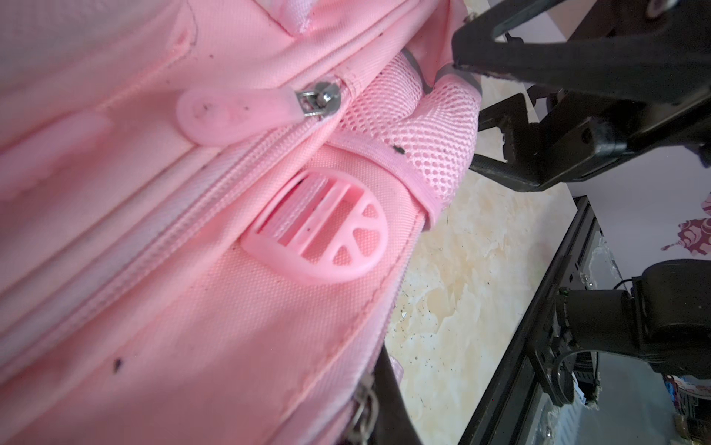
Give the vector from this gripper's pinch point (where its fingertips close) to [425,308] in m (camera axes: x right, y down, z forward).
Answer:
(0.055, 0.020, 0.107)

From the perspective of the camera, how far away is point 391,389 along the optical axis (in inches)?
2.70

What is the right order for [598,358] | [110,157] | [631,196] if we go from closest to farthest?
[110,157] → [598,358] → [631,196]

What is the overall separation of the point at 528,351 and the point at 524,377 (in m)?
0.025

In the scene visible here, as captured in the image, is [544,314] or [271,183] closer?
[271,183]

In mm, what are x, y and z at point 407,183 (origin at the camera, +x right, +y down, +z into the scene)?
(18, -11, 89)

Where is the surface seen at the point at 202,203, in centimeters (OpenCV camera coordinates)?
(-3.8, -0.3, 6.1)

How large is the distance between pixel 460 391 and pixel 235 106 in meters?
0.242

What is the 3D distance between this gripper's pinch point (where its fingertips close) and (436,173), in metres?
0.072

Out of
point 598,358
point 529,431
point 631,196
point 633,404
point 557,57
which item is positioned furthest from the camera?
point 631,196

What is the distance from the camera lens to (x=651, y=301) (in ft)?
0.790

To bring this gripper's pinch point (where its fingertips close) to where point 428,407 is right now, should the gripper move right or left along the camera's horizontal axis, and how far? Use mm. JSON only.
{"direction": "right", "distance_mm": 52}

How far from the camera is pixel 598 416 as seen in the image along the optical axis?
0.315m

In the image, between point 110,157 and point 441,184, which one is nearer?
point 110,157

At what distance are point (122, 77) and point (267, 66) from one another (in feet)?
0.131

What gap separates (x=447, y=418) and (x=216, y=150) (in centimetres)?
22.9

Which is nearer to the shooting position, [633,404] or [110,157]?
[110,157]

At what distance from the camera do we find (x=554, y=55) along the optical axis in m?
0.088

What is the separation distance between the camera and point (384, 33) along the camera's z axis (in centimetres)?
11.0

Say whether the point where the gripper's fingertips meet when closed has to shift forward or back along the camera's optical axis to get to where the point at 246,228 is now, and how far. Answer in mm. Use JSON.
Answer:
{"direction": "back", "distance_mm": 26}

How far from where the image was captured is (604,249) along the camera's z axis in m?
0.484

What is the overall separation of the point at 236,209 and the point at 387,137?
0.188 ft

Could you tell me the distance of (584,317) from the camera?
27.7 centimetres

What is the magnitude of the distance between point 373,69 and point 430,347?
0.613 ft

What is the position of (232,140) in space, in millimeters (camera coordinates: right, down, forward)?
(-33, -18, 65)

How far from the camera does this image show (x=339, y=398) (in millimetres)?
65

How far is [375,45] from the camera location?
0.105m
